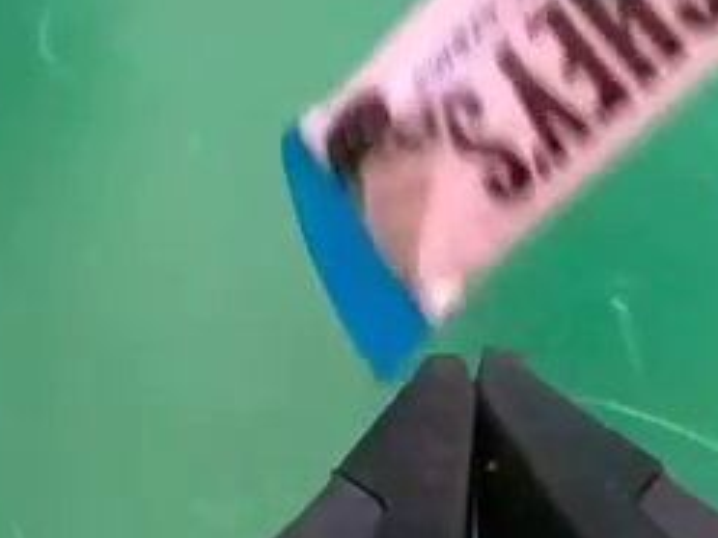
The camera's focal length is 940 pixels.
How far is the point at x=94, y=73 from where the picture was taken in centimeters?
22.0 cm.
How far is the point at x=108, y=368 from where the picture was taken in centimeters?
19.7 cm.
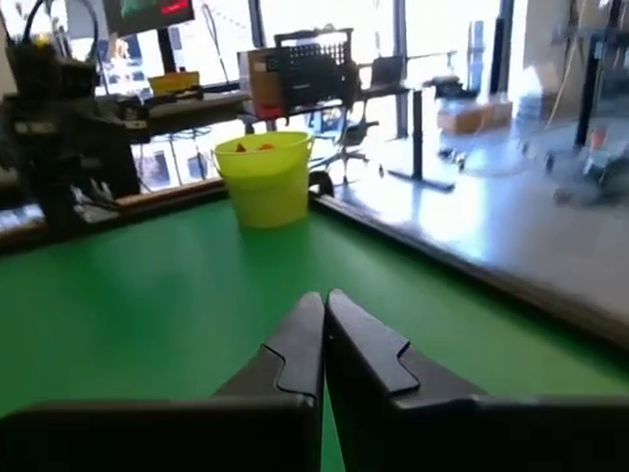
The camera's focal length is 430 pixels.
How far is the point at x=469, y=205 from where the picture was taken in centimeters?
300.7 cm.
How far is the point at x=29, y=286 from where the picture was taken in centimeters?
50.9 cm.
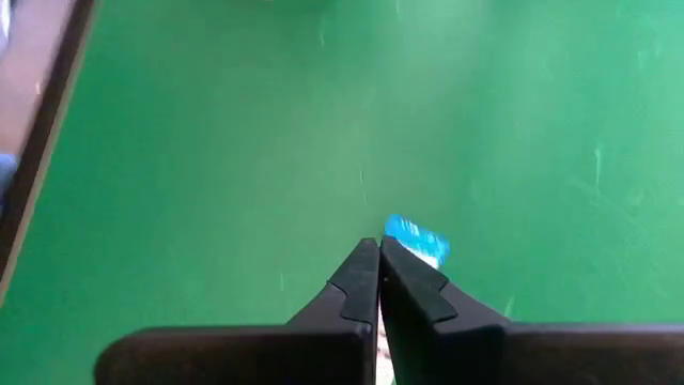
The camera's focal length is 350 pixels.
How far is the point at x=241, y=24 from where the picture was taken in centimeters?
24.1 cm.
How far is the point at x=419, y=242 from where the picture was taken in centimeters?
18.8 cm.
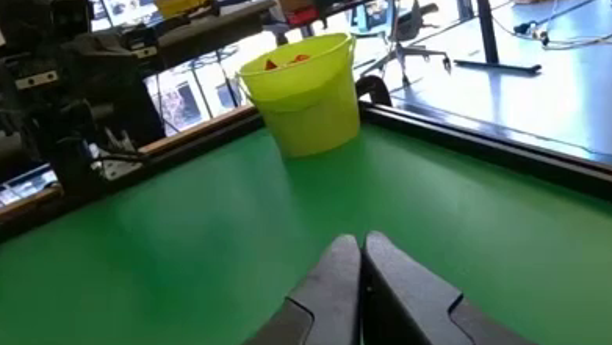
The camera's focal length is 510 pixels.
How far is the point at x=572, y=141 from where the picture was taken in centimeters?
224.1 cm.
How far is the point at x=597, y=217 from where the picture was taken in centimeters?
35.4 cm.
